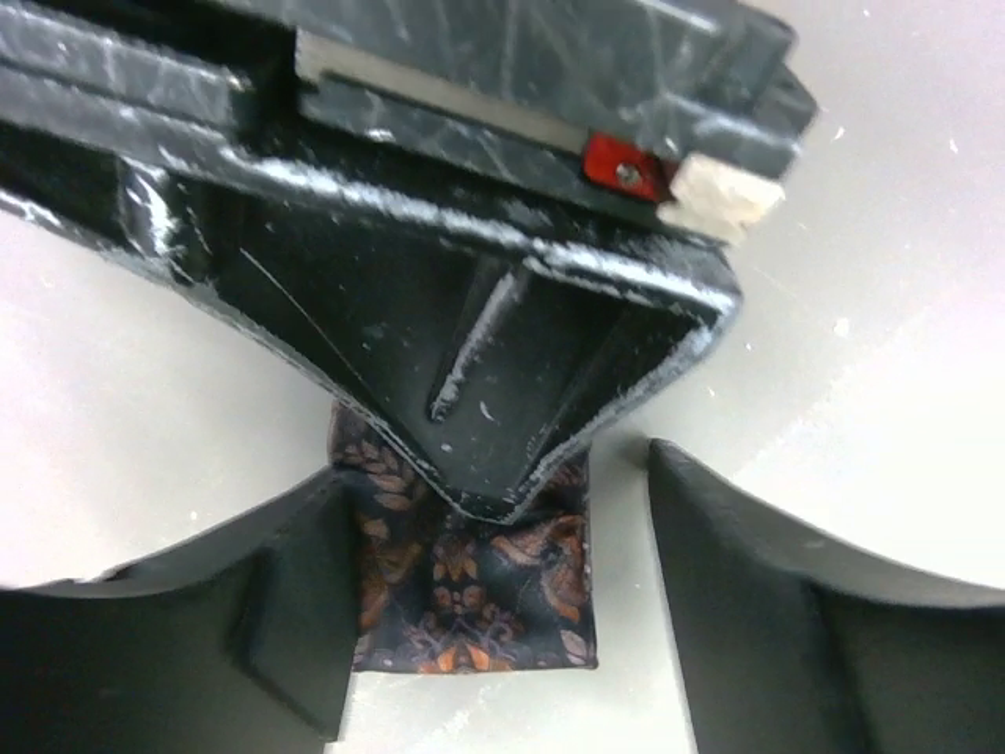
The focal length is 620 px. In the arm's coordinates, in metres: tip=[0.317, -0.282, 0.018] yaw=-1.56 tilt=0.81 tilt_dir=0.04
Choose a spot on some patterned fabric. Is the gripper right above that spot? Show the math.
Patterned fabric: at (462, 596)
Where the gripper would land: (514, 456)
Gap right in the image ≈ -0.010 m
Gap up in the image ≈ -0.026 m
Image right, in the arm's axes = (cos(yaw), sin(yaw)) = (cos(-1.56), sin(-1.56)) = (0.011, -1.000)
Image up, in the arm's axes = (-sin(yaw), cos(yaw)) = (1.000, 0.011)
Move = gap right × image right + gap up × image up = -0.010 × (0.011, -1.000) + (-0.026) × (1.000, 0.011) = (-0.026, 0.010) m
Goal = tip + move = (0.317, -0.282) + (-0.026, 0.010) = (0.291, -0.272) m
Distance to move = √((-0.026)² + 0.010²) = 0.028 m
Lined up (within 0.02 m)? 0.028 ≥ 0.02, so no
